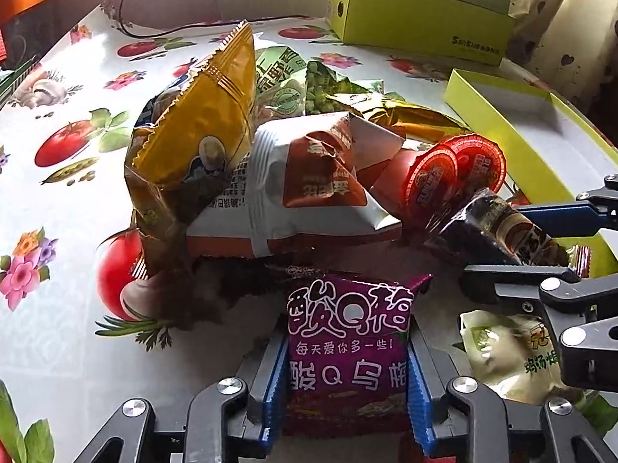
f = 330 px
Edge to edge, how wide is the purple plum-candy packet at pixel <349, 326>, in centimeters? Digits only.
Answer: 4
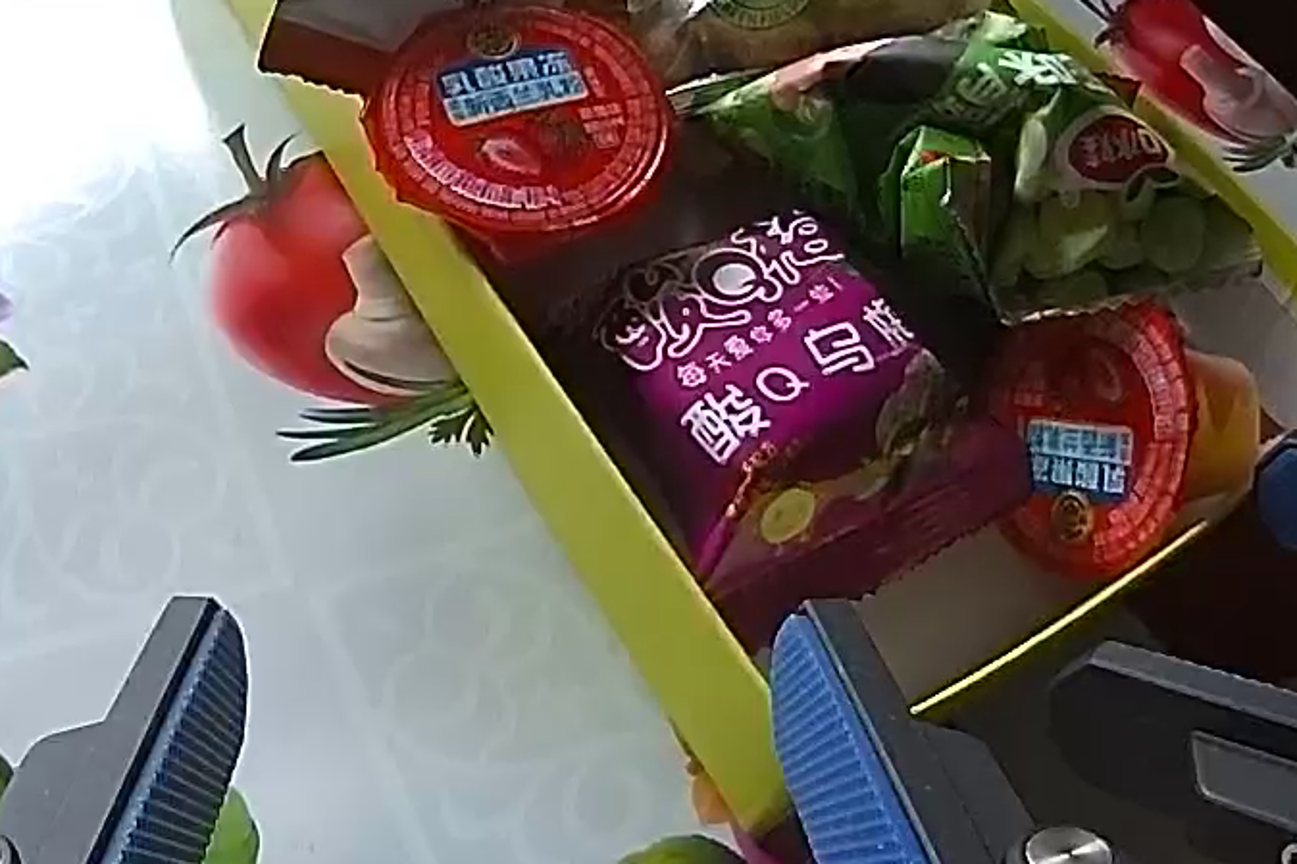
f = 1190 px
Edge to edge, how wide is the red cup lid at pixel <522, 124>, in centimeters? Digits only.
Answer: 5
